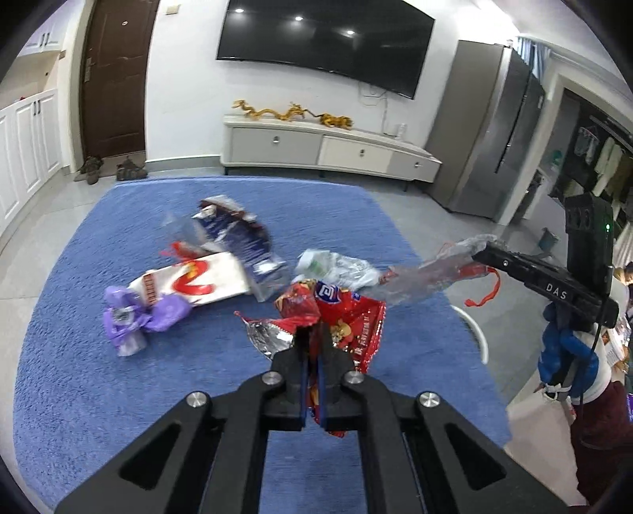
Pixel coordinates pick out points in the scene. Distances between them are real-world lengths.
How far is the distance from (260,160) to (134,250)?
1.309 m

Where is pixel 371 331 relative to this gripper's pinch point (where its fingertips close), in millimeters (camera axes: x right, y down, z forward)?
(34, 3, 3)

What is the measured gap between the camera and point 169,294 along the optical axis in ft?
0.700

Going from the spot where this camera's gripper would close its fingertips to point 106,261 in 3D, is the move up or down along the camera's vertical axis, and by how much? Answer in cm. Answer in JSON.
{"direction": "up", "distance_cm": 4.2}

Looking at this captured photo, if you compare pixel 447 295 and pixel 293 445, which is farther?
pixel 447 295

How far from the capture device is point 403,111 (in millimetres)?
1674

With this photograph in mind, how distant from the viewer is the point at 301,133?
1362 mm

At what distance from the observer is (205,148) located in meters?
1.469

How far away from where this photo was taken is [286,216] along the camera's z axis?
40.4 cm

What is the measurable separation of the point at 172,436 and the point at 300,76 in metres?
1.831

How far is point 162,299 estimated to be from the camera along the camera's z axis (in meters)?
0.208

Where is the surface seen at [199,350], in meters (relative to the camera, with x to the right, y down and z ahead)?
(-0.109, 0.081, 0.208)

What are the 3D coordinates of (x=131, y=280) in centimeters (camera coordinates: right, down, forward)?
(-22.3, 1.8, 24.0)

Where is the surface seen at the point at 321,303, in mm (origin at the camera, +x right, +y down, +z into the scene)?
(5, 20, 132)

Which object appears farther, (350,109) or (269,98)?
(350,109)

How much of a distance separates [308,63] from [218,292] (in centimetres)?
167.1

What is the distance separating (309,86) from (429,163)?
1182 mm

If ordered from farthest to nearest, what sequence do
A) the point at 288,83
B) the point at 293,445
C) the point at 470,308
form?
the point at 288,83 → the point at 470,308 → the point at 293,445

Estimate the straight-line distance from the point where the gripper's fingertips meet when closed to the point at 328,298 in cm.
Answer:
1.9

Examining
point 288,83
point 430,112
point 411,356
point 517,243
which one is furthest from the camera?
point 517,243

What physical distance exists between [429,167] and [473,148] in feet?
1.508

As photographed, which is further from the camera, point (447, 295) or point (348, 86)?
point (348, 86)

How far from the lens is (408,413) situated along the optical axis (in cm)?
6.4

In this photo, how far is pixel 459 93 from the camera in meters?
1.428

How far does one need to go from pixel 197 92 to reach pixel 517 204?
334.1 centimetres

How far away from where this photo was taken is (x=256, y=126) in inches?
48.77

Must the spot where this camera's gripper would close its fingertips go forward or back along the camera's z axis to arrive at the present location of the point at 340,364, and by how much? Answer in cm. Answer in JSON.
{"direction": "back", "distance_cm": 4.1}
